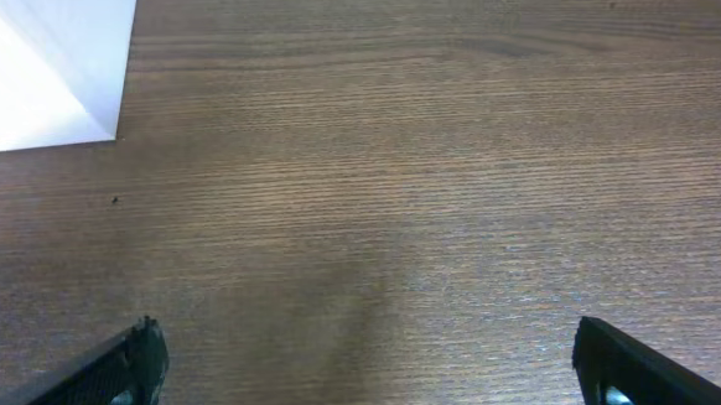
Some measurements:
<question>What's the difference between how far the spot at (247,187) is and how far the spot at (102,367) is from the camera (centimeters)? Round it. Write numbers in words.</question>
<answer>twelve centimetres</answer>
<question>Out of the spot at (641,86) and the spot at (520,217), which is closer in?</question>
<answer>the spot at (520,217)</answer>
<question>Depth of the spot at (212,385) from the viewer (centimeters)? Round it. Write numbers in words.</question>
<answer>sixteen centimetres</answer>
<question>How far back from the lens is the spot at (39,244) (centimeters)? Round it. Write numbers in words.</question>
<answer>eighteen centimetres</answer>
